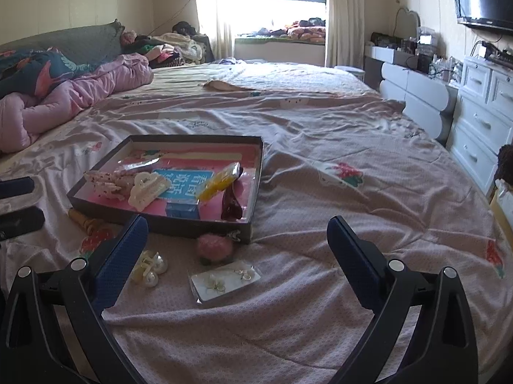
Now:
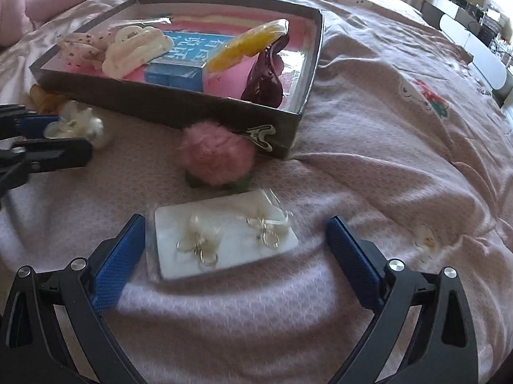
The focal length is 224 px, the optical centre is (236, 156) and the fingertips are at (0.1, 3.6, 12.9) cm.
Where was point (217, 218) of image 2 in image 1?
[221, 274]
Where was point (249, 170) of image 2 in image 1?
[231, 252]
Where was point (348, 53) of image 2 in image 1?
[283, 166]
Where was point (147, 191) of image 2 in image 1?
[183, 270]
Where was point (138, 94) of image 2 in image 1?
[164, 223]
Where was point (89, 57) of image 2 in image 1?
[114, 192]
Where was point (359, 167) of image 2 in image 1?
[289, 238]
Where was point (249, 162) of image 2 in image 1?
[230, 248]
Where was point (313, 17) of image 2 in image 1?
[258, 143]
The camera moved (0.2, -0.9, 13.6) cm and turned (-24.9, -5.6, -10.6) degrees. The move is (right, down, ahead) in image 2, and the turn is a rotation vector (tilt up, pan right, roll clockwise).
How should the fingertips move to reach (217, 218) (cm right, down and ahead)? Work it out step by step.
In image 1: (221, 274)
Lens distortion: too large to triangulate
Estimated depth ≈ 10.0 cm
Right of the camera = (x - centre x) · depth / focal length = (217 - 236) · 10.0 / 224 = -0.8 cm
Down from the camera = (y - centre y) · depth / focal length = (218 - 156) · 10.0 / 224 = 2.8 cm
From the fingertips = (right, down, depth) - fingertips = (-0.8, 2.8, 10.0) - (0.1, 3.6, 12.9) = (-0.9, -0.8, -2.9) cm
Between the fingers? maybe
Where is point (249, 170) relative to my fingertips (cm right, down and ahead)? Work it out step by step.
In image 1: (231, 252)
Lens distortion: too large to triangulate
Estimated depth ≈ 11.7 cm
Right of the camera = (x - centre x) · depth / focal length = (249 - 236) · 11.7 / 224 = 0.7 cm
Down from the camera = (y - centre y) · depth / focal length = (170 - 156) · 11.7 / 224 = 0.7 cm
From the fingertips = (right, down, depth) - fingertips = (0.7, 0.7, 11.7) - (0.1, 3.6, 12.9) = (0.6, -2.9, -1.2) cm
Between the fingers? no
